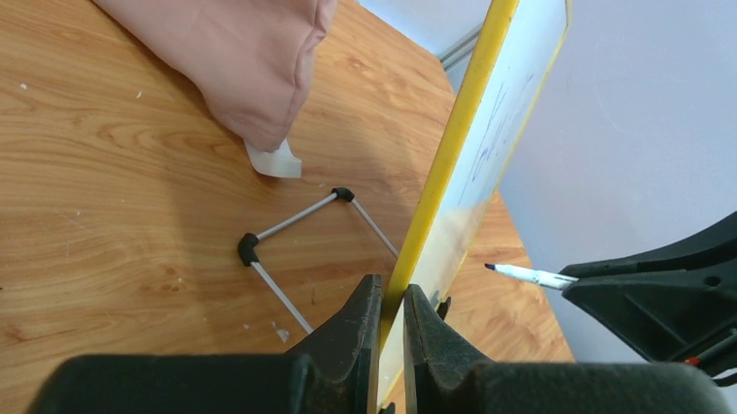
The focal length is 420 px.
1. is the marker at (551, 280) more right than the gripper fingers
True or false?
True
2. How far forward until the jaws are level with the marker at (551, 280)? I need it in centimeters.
Approx. 7.1 cm
